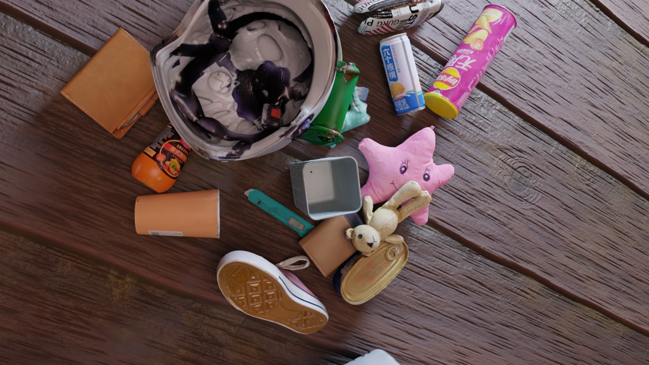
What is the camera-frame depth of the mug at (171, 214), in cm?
72.0
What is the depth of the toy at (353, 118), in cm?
80.6
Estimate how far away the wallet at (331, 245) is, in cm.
81.8
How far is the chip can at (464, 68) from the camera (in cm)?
85.1
